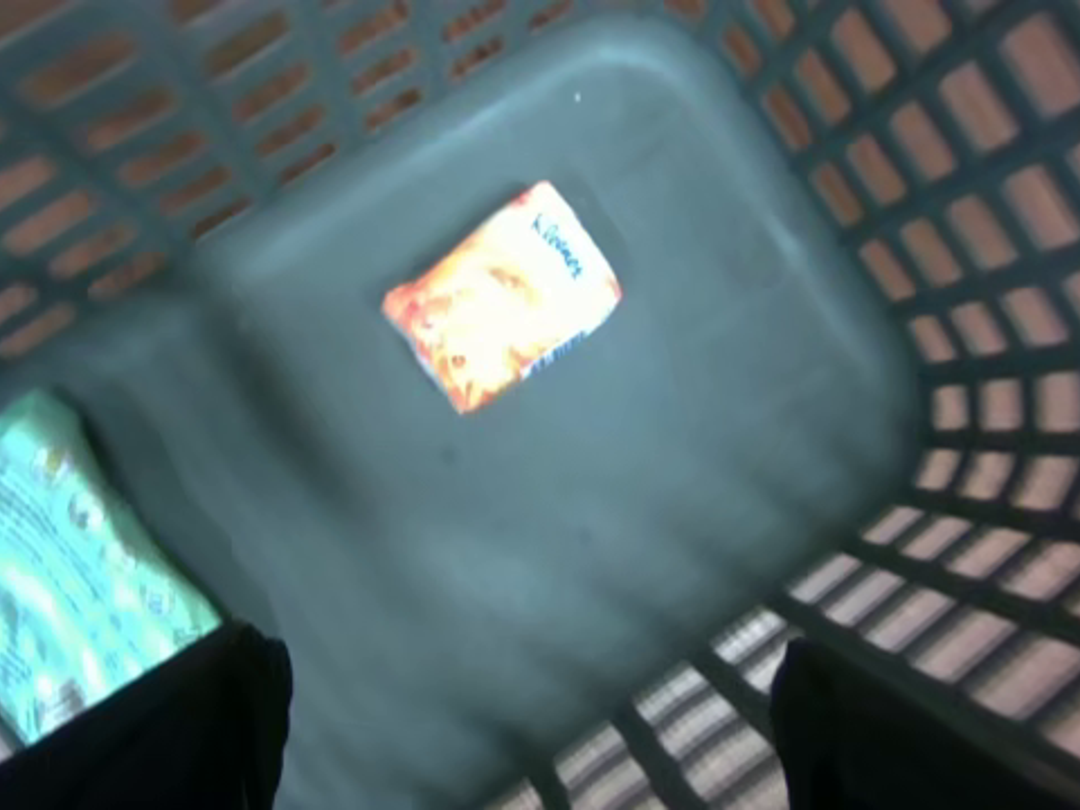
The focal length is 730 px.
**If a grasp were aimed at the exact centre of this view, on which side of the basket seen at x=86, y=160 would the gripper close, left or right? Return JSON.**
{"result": "right"}

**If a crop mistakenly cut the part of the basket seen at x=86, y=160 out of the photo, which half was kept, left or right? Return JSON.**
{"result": "right"}

